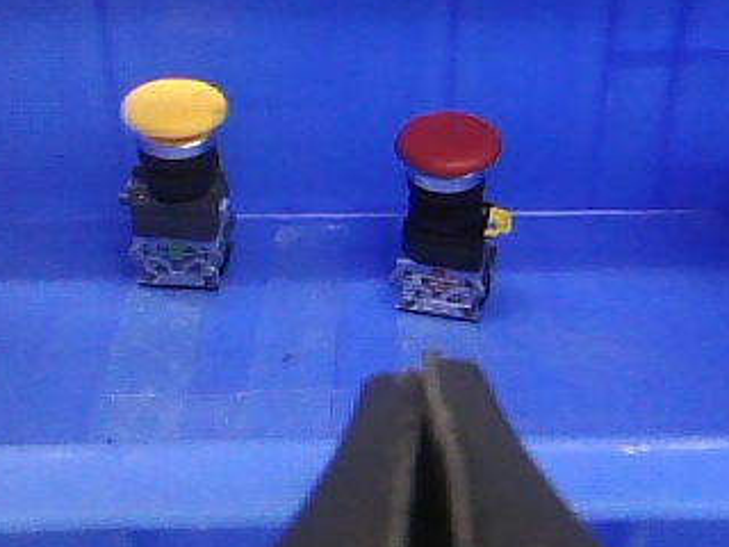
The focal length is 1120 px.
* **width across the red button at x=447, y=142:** 37 millimeters
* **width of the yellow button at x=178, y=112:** 38 millimeters
